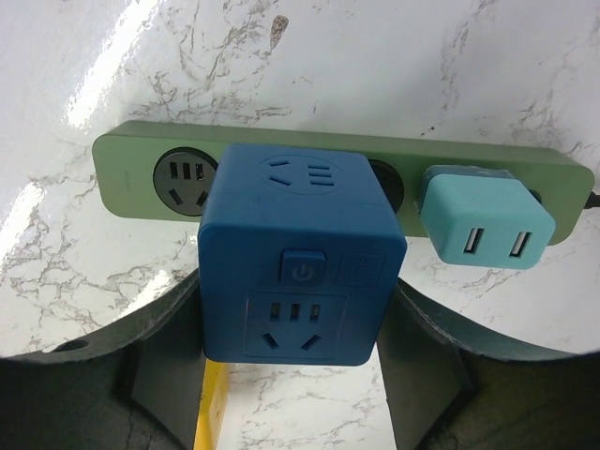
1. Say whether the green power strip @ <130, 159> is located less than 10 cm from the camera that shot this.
No.
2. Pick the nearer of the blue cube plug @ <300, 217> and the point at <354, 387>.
The blue cube plug @ <300, 217>.
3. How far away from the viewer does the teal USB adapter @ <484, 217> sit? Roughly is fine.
~14 cm.
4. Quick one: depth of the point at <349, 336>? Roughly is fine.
~12 cm.
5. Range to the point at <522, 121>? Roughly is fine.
~19 cm.
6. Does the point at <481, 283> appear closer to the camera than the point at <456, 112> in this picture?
No.
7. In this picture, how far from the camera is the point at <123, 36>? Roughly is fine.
~18 cm.
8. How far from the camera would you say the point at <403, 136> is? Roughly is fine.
~20 cm.
